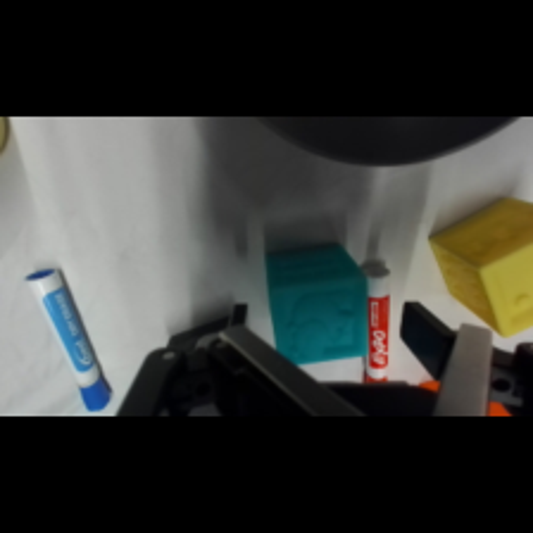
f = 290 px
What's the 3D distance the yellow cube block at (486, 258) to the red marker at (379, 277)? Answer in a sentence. The segment joining the yellow cube block at (486, 258) and the red marker at (379, 277) has a length of 6.1 centimetres.
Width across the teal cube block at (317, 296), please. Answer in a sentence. To grasp the teal cube block at (317, 296), the gripper must open about 5.4 centimetres.
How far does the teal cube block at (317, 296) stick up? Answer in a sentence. The teal cube block at (317, 296) rises 5.2 centimetres from the table.
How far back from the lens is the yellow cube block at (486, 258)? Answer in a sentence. The distance from the camera to the yellow cube block at (486, 258) is 16.6 centimetres.
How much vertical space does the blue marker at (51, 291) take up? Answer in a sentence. In this pose, the height of the blue marker at (51, 291) is 1.5 centimetres.
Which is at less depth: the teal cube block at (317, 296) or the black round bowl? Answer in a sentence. Checking the teal cube block at (317, 296) against the black round bowl, the one with less depth is the black round bowl.
